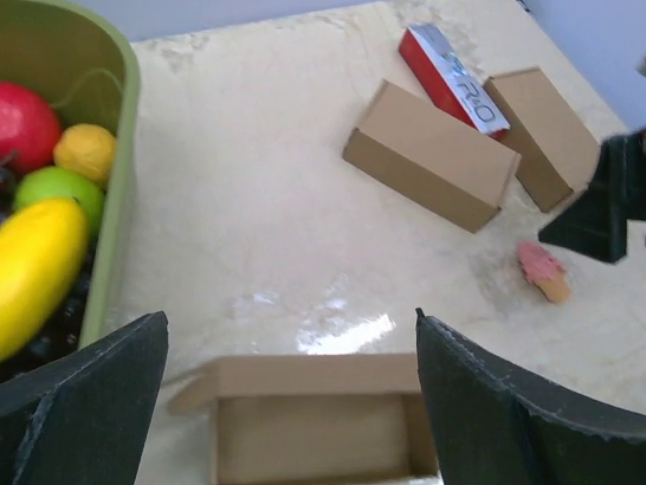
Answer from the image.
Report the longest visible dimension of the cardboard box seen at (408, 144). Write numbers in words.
one hundred seventy-seven millimetres

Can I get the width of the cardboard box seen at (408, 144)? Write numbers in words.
one hundred eight millimetres

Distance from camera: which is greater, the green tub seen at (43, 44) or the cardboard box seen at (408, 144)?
the cardboard box

